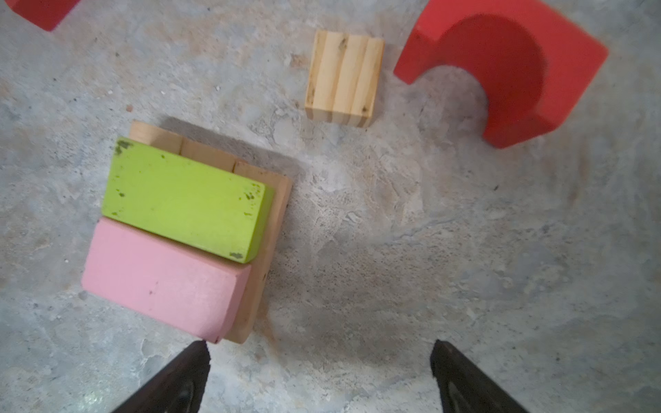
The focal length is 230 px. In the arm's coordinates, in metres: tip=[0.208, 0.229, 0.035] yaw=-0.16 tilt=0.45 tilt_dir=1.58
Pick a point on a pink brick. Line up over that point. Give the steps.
Pink brick: at (160, 275)
Where the gripper would land: (320, 326)
Gap right in the picture: about -0.061 m
Gap up in the picture: about 0.032 m
Picture right, in the arm's axes = (cos(yaw), sin(yaw)) = (cos(-0.16), sin(-0.16)) = (0.987, -0.159)
Picture up, in the arm's axes = (-sin(yaw), cos(yaw)) = (0.159, 0.987)
Move = gap right * picture right + gap up * picture up = -0.061 * (0.987, -0.159) + 0.032 * (0.159, 0.987) = (-0.055, 0.041) m
Target = tip + move = (0.208, 0.229) + (-0.055, 0.041) = (0.153, 0.270) m
Length of the move = sqrt((-0.055)^2 + 0.041^2) = 0.069 m
Lined up before moving (within 0.02 m)? 0.069 >= 0.02, so no
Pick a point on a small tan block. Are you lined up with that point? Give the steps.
Small tan block: at (342, 78)
Where the gripper would land: (320, 326)
Gap right in the picture: about 0.010 m
Gap up in the picture: about 0.107 m
Picture right, in the arm's axes = (cos(yaw), sin(yaw)) = (cos(-0.16), sin(-0.16)) = (0.987, -0.159)
Picture up, in the arm's axes = (-sin(yaw), cos(yaw)) = (0.159, 0.987)
Move = gap right * picture right + gap up * picture up = 0.010 * (0.987, -0.159) + 0.107 * (0.159, 0.987) = (0.027, 0.104) m
Target = tip + move = (0.208, 0.229) + (0.027, 0.104) = (0.235, 0.333) m
Length of the move = sqrt(0.027^2 + 0.104^2) = 0.107 m
Lined up (within 0.02 m)? 0.107 >= 0.02, so no
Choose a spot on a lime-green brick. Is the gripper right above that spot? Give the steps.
Lime-green brick: at (186, 196)
Where the gripper would land: (320, 326)
Gap right in the picture: about -0.049 m
Gap up in the picture: about 0.060 m
Picture right, in the arm's axes = (cos(yaw), sin(yaw)) = (cos(-0.16), sin(-0.16)) = (0.987, -0.159)
Picture up, in the arm's axes = (-sin(yaw), cos(yaw)) = (0.159, 0.987)
Move = gap right * picture right + gap up * picture up = -0.049 * (0.987, -0.159) + 0.060 * (0.159, 0.987) = (-0.039, 0.067) m
Target = tip + move = (0.208, 0.229) + (-0.039, 0.067) = (0.169, 0.296) m
Length of the move = sqrt((-0.039)^2 + 0.067^2) = 0.078 m
Lined up (within 0.02 m)? 0.078 >= 0.02, so no
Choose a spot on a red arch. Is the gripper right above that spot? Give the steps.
Red arch: at (501, 72)
Where the gripper would land: (320, 326)
Gap right in the picture: about 0.075 m
Gap up in the picture: about 0.108 m
Picture right, in the arm's axes = (cos(yaw), sin(yaw)) = (cos(-0.16), sin(-0.16)) = (0.987, -0.159)
Picture up, in the arm's axes = (-sin(yaw), cos(yaw)) = (0.159, 0.987)
Move = gap right * picture right + gap up * picture up = 0.075 * (0.987, -0.159) + 0.108 * (0.159, 0.987) = (0.091, 0.095) m
Target = tip + move = (0.208, 0.229) + (0.091, 0.095) = (0.299, 0.324) m
Length of the move = sqrt(0.091^2 + 0.095^2) = 0.132 m
Lined up (within 0.02 m)? 0.132 >= 0.02, so no
